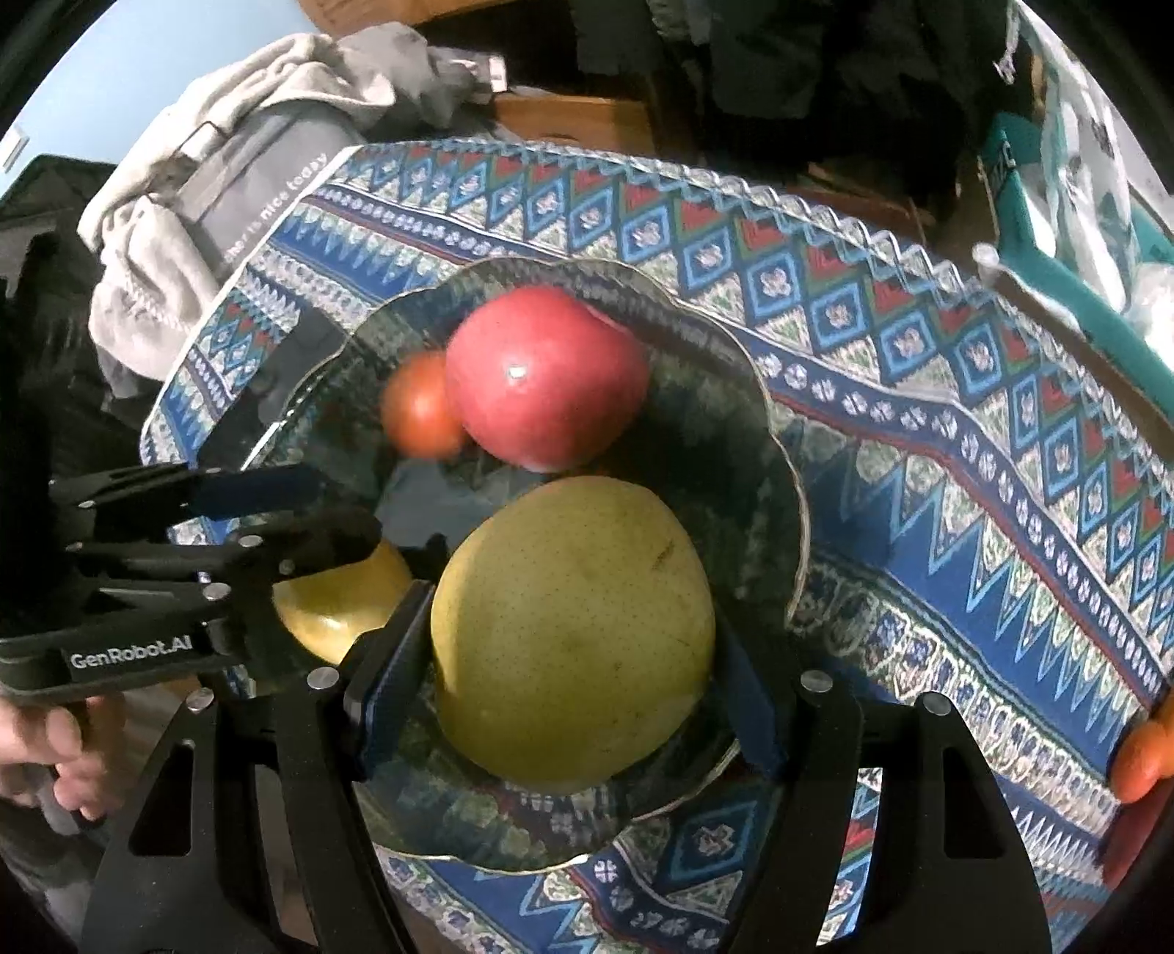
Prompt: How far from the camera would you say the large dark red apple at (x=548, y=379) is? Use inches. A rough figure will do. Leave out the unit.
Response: 6

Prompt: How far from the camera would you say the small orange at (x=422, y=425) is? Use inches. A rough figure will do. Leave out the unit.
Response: 7

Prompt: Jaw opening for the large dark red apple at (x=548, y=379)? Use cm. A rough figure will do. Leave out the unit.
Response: 7

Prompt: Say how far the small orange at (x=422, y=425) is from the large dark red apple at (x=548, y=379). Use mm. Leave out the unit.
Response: 67

